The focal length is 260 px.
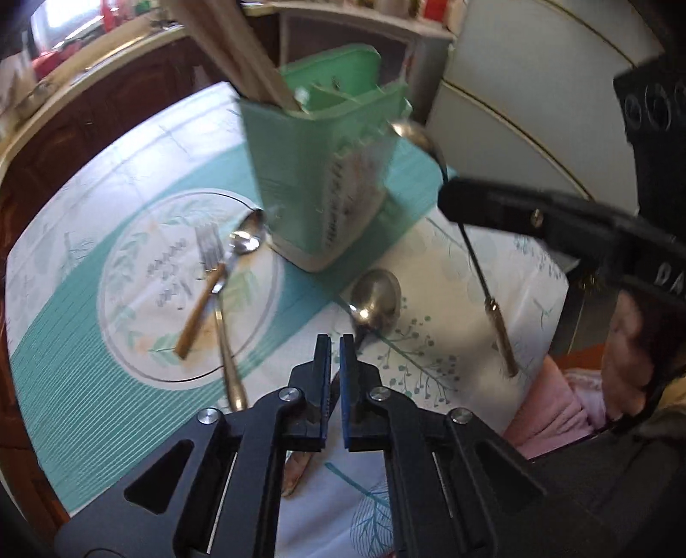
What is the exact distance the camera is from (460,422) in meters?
0.062

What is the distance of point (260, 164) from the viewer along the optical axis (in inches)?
5.43

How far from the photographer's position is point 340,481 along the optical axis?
14.7 cm

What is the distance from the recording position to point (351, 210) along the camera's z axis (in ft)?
0.635

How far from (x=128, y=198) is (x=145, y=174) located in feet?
0.142

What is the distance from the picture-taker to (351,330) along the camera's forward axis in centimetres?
20.1

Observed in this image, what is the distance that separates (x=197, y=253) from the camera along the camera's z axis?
0.724ft

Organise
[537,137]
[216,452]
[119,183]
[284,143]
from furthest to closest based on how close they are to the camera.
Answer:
[537,137] > [119,183] > [284,143] > [216,452]

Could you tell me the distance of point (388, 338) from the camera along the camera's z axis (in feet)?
0.658

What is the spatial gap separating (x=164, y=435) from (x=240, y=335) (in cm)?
11.1

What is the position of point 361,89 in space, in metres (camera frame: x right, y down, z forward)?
(0.021, -0.150, 0.179)

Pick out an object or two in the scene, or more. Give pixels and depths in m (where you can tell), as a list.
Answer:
- fork [211, 256]: 0.219 m
- glass plate [128, 348]
- green caddy [325, 180]: 0.134 m
- counter [64, 343]

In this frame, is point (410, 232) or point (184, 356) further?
point (410, 232)

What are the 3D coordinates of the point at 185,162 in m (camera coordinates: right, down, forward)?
(-0.192, -0.139, 0.276)

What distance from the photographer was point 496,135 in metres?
0.470

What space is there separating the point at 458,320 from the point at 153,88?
1.024 m

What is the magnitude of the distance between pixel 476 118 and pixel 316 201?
0.578 m

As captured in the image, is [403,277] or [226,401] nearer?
[226,401]
